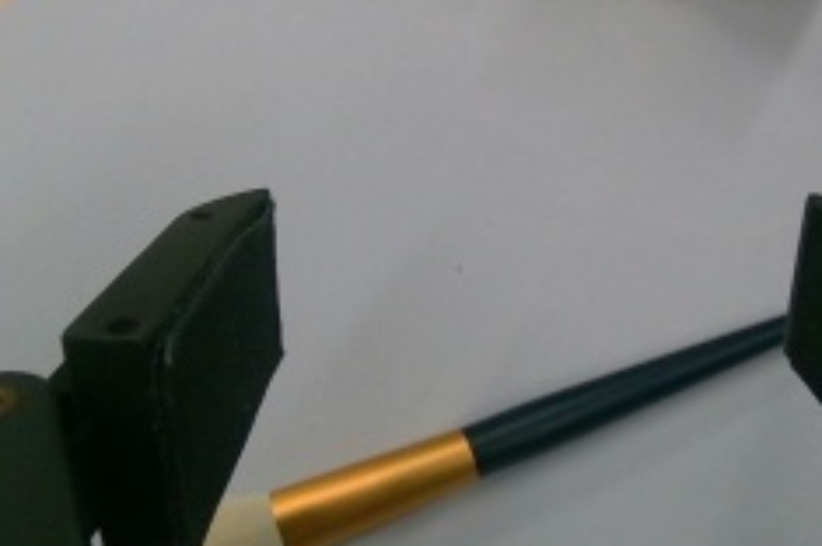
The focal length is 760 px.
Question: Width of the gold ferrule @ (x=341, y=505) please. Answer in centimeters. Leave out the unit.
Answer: 1.4

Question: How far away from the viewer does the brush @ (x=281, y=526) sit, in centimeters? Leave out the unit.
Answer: 16.6

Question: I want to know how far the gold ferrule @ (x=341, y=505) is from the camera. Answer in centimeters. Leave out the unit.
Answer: 17.0

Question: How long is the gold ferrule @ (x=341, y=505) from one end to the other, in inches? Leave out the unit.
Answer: 1.8

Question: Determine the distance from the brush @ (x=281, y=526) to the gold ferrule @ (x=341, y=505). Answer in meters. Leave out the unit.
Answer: 0.013

